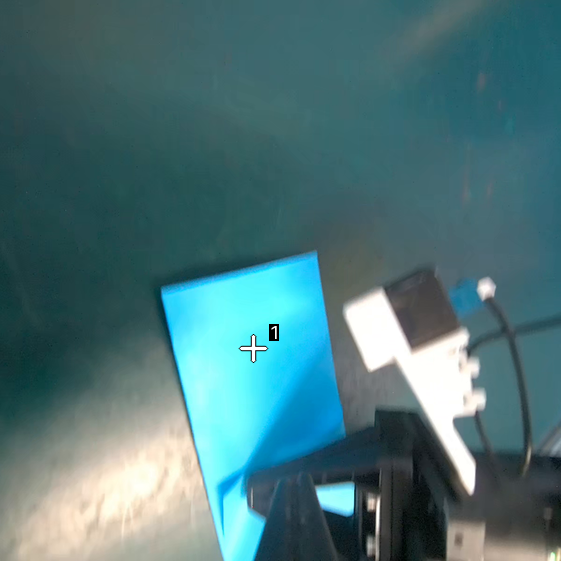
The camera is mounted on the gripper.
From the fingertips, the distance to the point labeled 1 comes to 86 millimetres.
